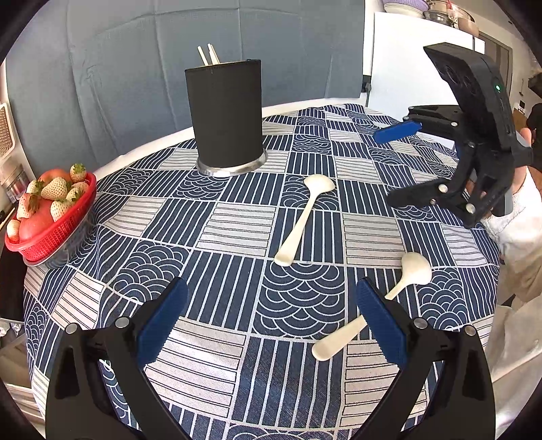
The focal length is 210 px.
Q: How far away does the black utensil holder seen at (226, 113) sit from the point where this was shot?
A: About 235 mm from the camera.
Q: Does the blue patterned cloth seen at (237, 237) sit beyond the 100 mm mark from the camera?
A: yep
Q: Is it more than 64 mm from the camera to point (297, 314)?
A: yep
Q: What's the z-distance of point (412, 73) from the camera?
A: 535 mm.
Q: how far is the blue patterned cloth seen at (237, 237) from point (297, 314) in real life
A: Around 98 mm, point to point.
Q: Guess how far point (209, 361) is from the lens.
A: 122 mm.
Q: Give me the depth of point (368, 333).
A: 135 mm, roughly.
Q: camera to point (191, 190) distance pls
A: Approximately 271 mm.
